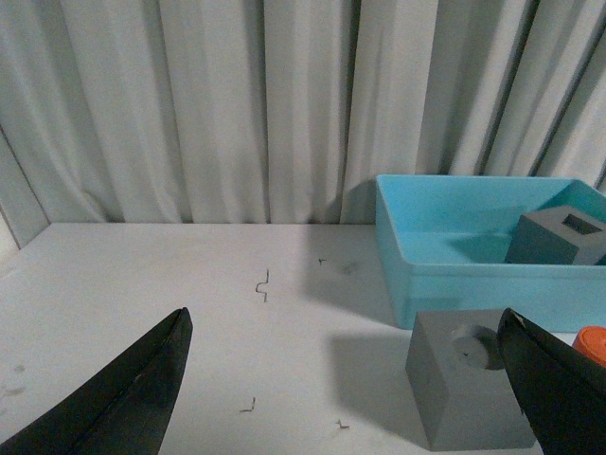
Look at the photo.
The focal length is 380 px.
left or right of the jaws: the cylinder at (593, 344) Right
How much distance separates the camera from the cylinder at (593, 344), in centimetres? 32.2 centimeters
